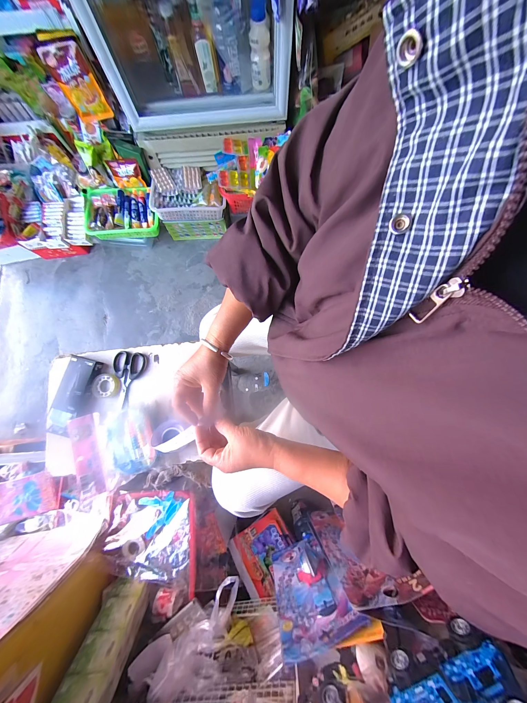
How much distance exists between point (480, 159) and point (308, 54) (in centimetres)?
88.9

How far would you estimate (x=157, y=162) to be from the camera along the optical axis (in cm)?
86.4

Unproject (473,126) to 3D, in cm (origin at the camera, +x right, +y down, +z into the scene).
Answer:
(9.0, -9.6, 10.1)

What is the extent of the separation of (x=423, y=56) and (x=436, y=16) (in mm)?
10

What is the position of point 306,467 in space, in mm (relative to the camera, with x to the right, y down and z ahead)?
(57, 155, 314)

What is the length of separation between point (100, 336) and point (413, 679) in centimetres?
112.3

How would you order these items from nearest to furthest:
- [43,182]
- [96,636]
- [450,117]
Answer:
[450,117], [96,636], [43,182]

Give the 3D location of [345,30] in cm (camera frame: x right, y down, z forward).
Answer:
(25.1, -98.6, 72.7)

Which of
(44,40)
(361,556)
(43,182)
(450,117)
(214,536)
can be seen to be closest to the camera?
(450,117)

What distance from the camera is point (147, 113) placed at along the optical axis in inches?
29.59

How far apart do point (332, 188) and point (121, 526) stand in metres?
0.744

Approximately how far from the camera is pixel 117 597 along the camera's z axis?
48.1 cm

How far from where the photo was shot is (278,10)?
21.65 inches

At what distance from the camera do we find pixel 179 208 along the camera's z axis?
0.857m

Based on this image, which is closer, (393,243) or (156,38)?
(393,243)

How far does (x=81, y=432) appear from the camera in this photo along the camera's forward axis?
0.437 metres

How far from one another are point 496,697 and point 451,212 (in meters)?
0.450

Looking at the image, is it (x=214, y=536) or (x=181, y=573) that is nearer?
(x=181, y=573)

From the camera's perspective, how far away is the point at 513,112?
88 millimetres

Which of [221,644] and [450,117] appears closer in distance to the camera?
[450,117]

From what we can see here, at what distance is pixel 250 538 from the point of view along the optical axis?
0.617 meters

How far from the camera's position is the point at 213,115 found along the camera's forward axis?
76.1 centimetres

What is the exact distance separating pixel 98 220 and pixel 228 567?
1.151 meters
